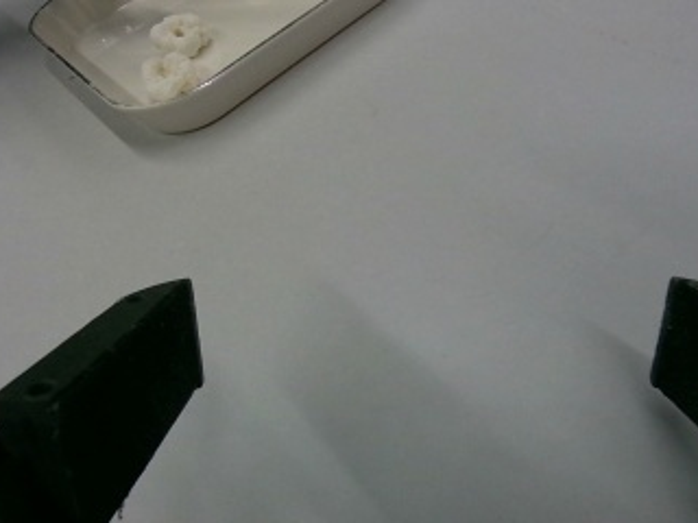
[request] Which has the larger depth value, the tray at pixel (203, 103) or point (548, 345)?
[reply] Out of the tray at pixel (203, 103) and point (548, 345), the one further from the camera is the tray at pixel (203, 103).
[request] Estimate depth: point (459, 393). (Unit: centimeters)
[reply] The range from the camera to point (459, 393) is 10.6 cm.
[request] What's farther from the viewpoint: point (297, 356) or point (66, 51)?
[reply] As for point (297, 356) and point (66, 51), the farther away is point (66, 51).
